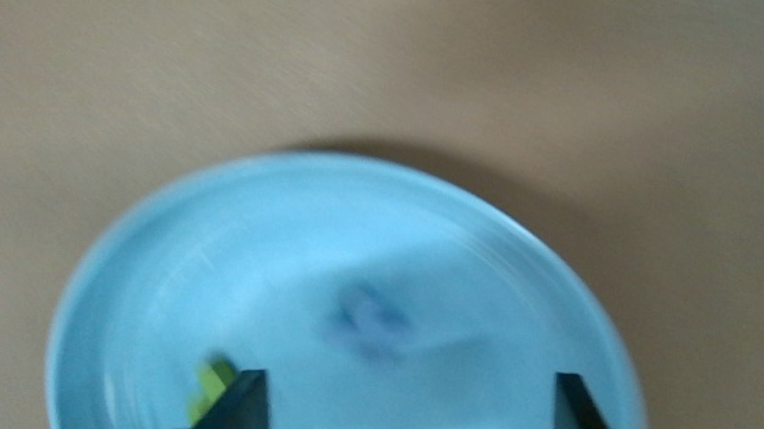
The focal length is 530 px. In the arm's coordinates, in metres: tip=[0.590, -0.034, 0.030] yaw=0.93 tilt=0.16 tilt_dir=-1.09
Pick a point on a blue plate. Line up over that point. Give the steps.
Blue plate: pixel (410, 322)
Where the gripper would land: (421, 356)
Error right in the picture ≈ -0.004 m
Error up in the picture ≈ 0.013 m
Picture right, in the arm's axes = (cos(yaw), sin(yaw)) = (cos(0.93), sin(0.93)) = (0.598, 0.802)
Picture up, in the arm's axes = (-sin(yaw), cos(yaw)) = (-0.802, 0.598)
Move = error right * picture right + error up * picture up = -0.004 * (0.598, 0.802) + 0.013 * (-0.802, 0.598) = (-0.013, 0.005) m
Goal = tip + move = (0.590, -0.034) + (-0.013, 0.005) = (0.577, -0.029) m
Distance to move = sqrt((-0.013)^2 + 0.005^2) = 0.014 m
Already lined up (within 0.02 m)? 0.014 < 0.02, so yes
